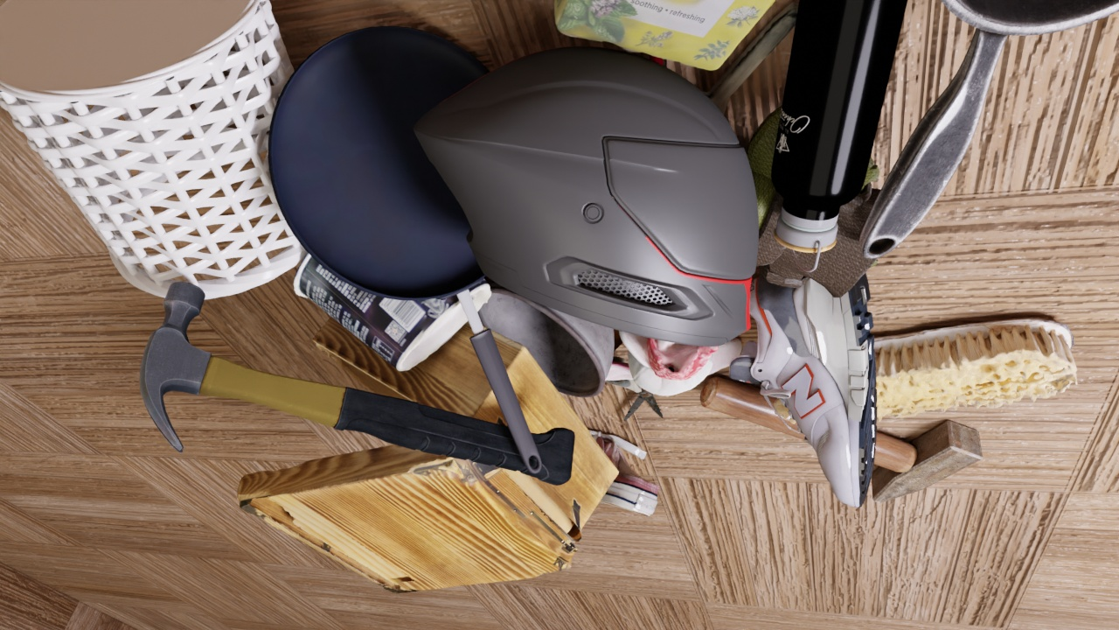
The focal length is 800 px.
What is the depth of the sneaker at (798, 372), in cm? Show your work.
Edges: (860, 279), (858, 507)
Physical size across the line of sight ≈ 21.2 cm
Size in the image = sqrt((860 - 858)^2 + (507 - 279)^2) = 228 px
Depth = focal length * physical size / size in the image = 800 * 21.2 / 228 = 74.4 cm
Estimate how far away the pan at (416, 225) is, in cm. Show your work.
Edges: (461, 47), (528, 473)
Physical size across the line of sight ≈ 32.6 cm
Size in the image = sqrt((528 - 461)^2 + (473 - 47)^2) = 431 px
Depth = focal length * physical size / size in the image = 800 * 32.6 / 431 = 60.5 cm
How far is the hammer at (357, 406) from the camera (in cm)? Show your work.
Edges: (154, 330), (557, 483)
Physical size across the line of sight ≈ 33.0 cm
Size in the image = sqrt((557 - 154)^2 + (483 - 330)^2) = 431 px
Depth = focal length * physical size / size in the image = 800 * 33.0 / 431 = 61.3 cm
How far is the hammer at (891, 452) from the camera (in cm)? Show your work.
Edges: (700, 401), (982, 456)
Physical size across the line of sight ≈ 32.7 cm
Size in the image = sqrt((982 - 700)^2 + (456 - 401)^2) = 287 px
Depth = focal length * physical size / size in the image = 800 * 32.7 / 287 = 91.1 cm
